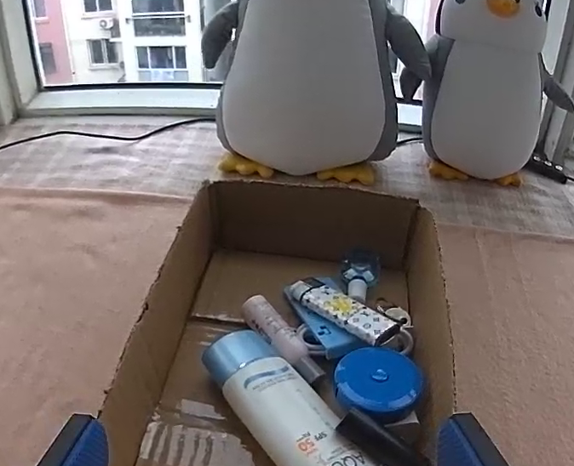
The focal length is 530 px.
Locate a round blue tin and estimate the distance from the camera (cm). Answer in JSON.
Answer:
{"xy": [378, 383], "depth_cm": 27.5}

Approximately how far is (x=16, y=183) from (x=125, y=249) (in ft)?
0.64

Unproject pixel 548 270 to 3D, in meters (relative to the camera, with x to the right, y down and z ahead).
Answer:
(0.228, 0.029, 0.418)

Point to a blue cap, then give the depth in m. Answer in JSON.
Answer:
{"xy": [236, 356], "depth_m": 0.300}

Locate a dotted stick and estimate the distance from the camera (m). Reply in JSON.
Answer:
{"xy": [351, 310], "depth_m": 0.326}

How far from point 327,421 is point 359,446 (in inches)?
0.89

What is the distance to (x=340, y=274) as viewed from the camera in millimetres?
398

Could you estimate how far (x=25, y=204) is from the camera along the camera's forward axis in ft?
1.56

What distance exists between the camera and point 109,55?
631 mm

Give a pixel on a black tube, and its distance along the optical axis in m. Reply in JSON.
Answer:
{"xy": [381, 442], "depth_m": 0.249}

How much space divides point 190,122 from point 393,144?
244 mm

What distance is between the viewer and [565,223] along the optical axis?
0.48 m

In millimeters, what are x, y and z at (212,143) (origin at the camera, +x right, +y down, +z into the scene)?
(-82, -101, 577)

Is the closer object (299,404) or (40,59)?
(299,404)

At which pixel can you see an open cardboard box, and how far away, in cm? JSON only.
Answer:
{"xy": [155, 310], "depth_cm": 30.1}

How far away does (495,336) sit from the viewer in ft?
1.18

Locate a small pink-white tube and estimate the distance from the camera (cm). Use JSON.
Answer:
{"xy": [270, 323], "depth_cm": 33.1}

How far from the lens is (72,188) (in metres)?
0.49

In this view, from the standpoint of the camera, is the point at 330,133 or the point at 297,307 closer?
the point at 297,307

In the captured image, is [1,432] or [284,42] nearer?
[1,432]

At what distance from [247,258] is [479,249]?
0.20 metres

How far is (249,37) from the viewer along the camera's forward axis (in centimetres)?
46.4

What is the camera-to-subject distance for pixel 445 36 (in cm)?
47.3
